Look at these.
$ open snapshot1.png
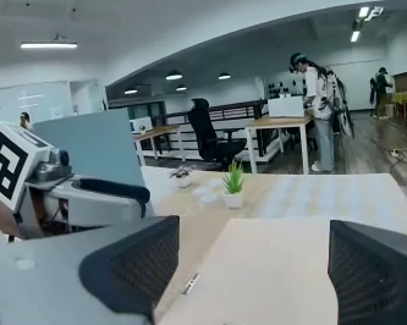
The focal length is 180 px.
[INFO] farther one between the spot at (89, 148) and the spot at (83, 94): the spot at (83, 94)
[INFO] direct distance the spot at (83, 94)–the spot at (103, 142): 6.1 meters
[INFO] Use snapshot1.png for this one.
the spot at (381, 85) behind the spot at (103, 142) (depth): 2.8 meters
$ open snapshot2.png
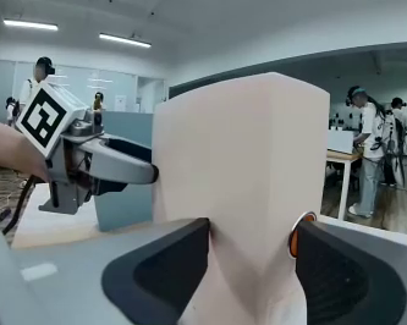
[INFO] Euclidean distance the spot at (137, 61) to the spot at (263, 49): 3.9 meters
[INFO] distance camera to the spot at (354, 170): 2.6 meters
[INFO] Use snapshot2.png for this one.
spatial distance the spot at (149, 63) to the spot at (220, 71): 2.7 meters
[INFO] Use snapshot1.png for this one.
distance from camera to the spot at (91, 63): 4.6 meters
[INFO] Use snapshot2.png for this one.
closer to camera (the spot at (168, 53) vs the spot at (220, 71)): the spot at (220, 71)
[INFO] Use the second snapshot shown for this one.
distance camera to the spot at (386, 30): 1.1 meters
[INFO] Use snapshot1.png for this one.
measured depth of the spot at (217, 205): 0.5 meters
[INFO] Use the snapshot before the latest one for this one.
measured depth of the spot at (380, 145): 2.1 meters
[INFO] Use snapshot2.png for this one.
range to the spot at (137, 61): 5.0 meters
